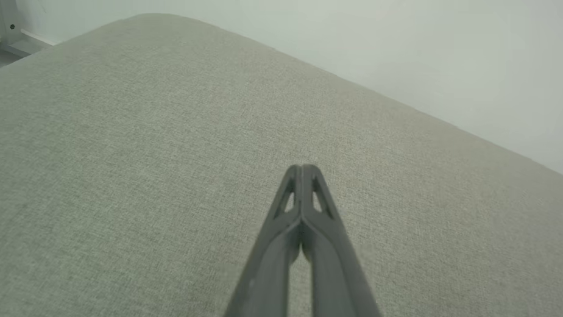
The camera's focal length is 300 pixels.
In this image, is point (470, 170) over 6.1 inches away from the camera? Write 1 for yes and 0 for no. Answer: 1
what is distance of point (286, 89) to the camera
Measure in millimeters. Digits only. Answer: 346
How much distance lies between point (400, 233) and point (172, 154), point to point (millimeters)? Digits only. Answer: 190
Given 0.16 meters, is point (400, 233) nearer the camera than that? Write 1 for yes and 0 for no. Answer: 0
